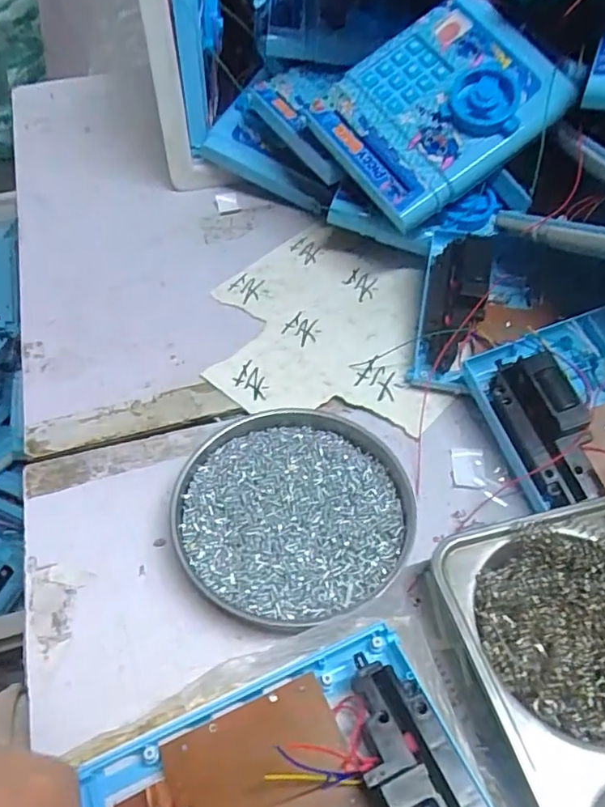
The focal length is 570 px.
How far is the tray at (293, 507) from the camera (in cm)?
34.1
